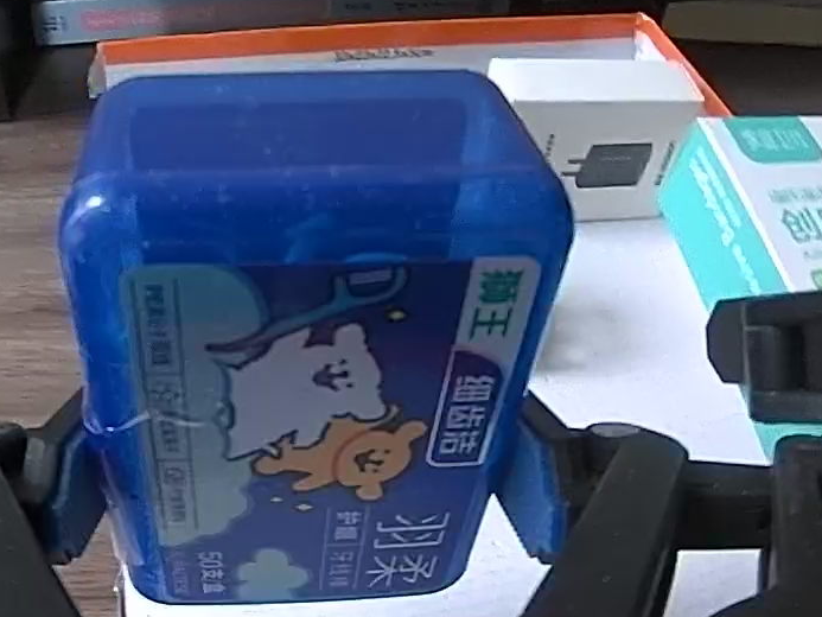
Q1. how wide would u say the blue plastic floss box is
Answer in a sentence.
A1. Width-wise, the blue plastic floss box comes in at 5.4 cm.

Q2. Estimate the camera's range to the blue plastic floss box. Answer in a sentence.
A2. Looking through the camera, the blue plastic floss box is about 9.3 cm away.

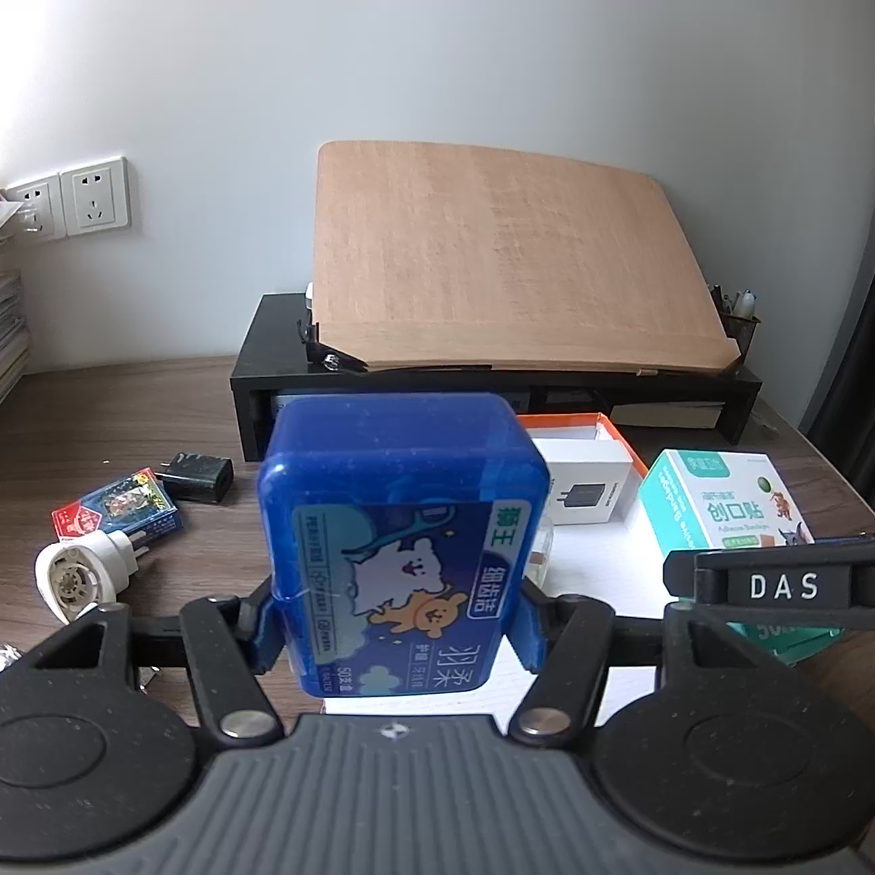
Q3. how wide would u say the blue plastic box is
Answer in a sentence.
A3. Width-wise, the blue plastic box comes in at 5.4 cm.

Q4. Estimate the camera's range to the blue plastic box. Answer in a sentence.
A4. Looking through the camera, the blue plastic box is about 9.4 cm away.

